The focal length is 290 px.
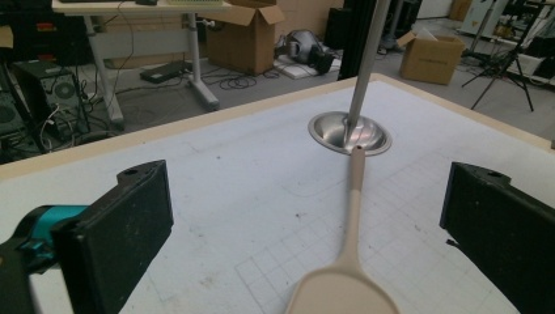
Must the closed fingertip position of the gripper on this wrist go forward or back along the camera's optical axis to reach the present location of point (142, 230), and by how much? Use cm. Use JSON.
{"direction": "back", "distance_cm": 4.6}

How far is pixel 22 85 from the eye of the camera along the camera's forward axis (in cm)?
132.5

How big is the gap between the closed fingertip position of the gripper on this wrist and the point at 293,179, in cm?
28.8

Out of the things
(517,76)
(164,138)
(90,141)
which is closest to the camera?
(164,138)

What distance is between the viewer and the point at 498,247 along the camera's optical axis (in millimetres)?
72

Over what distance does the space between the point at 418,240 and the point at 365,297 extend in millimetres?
108

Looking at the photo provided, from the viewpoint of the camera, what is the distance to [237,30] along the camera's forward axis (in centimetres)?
225.7

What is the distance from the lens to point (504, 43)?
11.214 feet

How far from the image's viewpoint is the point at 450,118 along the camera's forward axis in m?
0.603

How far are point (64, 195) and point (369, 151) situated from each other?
0.431m

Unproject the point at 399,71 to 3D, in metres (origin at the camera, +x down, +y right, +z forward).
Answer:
(-0.838, 1.192, 2.762)

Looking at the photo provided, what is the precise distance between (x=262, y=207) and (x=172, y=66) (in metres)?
2.306

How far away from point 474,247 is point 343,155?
1.255 ft

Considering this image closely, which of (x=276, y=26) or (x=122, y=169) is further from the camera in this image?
(x=276, y=26)

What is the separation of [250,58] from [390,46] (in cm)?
194.6

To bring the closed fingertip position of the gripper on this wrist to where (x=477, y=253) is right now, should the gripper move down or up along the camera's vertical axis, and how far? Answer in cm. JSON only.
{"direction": "down", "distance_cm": 1.9}

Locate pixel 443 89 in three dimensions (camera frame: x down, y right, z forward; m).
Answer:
(-0.608, 1.489, 2.544)

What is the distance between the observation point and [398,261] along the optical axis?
30.4 cm

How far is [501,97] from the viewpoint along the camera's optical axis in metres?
2.497

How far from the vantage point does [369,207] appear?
36.7 centimetres

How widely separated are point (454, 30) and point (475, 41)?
0.656 metres

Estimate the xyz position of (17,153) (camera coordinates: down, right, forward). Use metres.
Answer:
(-0.015, -1.188, 1.288)

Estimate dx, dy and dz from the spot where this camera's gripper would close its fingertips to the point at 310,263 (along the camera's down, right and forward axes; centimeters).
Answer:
(10.3, 2.5, 18.1)

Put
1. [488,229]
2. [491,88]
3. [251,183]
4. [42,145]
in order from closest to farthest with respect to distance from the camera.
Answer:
[488,229]
[251,183]
[42,145]
[491,88]

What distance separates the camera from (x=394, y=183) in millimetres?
408

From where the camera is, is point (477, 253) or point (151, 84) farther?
point (151, 84)

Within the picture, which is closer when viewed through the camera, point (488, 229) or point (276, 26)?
point (488, 229)
